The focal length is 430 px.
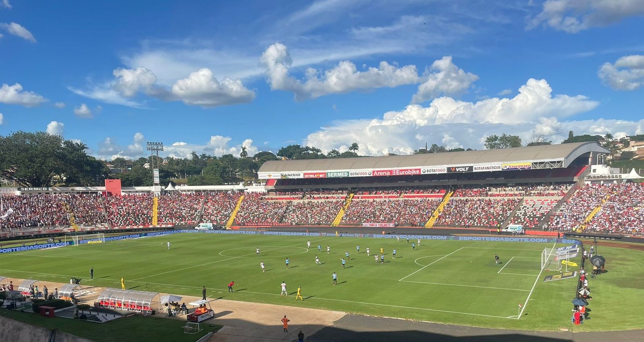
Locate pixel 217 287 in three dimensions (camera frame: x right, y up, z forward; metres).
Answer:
(-10.00, -11.14, 41.62)

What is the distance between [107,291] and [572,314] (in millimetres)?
34878

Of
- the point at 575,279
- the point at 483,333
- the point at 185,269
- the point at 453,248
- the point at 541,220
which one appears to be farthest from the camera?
the point at 541,220

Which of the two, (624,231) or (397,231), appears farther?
(397,231)

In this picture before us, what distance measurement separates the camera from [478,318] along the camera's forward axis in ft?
97.9

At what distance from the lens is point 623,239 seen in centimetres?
6106

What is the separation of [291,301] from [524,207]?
57354 millimetres

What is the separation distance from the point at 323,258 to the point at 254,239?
952 inches

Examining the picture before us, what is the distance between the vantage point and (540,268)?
45312mm

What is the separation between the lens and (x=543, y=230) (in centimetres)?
6919

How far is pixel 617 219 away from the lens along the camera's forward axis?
6606cm

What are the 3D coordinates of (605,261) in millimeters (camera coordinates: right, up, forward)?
(31088, -9929, 47469)

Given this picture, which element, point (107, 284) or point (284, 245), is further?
point (284, 245)

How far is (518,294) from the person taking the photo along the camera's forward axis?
3566 cm

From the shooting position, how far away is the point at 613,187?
74438 mm

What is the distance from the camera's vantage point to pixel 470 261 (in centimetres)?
5025

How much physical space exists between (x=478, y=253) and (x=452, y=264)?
350 inches

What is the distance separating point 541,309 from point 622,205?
48.7m

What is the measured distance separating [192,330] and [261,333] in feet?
15.1

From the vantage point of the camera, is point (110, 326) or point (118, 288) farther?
point (118, 288)

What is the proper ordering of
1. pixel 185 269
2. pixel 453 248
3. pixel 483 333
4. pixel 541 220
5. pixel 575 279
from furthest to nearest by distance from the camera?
pixel 541 220 → pixel 453 248 → pixel 185 269 → pixel 575 279 → pixel 483 333

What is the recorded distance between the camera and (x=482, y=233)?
72938 mm

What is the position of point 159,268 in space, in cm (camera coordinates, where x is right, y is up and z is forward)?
(-1932, -1163, 5150)
